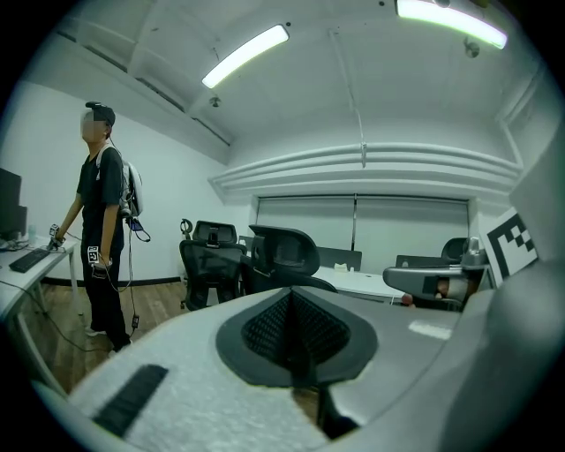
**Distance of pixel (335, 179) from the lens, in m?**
About 1.741 m

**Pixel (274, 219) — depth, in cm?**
About 232.3 cm

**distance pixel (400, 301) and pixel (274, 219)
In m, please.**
About 2.018 m

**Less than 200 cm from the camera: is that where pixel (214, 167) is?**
No

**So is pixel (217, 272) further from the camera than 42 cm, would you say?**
Yes

